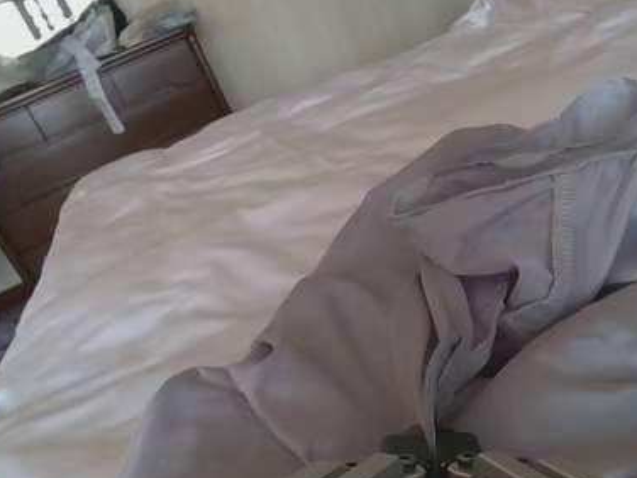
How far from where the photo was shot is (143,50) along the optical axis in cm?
301.6

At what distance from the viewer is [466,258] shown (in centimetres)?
27.1

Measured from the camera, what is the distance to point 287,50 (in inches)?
144.21

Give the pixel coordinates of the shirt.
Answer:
(575, 317)

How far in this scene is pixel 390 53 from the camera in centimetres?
378.1

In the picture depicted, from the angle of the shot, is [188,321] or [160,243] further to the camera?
[160,243]

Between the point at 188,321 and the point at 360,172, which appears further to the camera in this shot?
the point at 360,172

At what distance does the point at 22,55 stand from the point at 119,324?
8.981 feet

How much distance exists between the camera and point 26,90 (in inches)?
118.00

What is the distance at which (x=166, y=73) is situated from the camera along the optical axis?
10.070 feet

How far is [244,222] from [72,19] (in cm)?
294.7

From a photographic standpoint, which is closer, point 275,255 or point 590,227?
point 590,227

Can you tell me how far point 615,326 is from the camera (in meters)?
0.231

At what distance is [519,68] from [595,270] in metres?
0.822

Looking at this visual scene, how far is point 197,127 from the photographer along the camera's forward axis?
3142 mm

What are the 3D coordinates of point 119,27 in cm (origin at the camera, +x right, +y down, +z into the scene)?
(-89.7, -95.6, 322.9)

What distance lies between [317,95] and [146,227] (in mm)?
682

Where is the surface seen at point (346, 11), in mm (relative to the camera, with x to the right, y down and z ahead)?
(159, -1222, 3696)
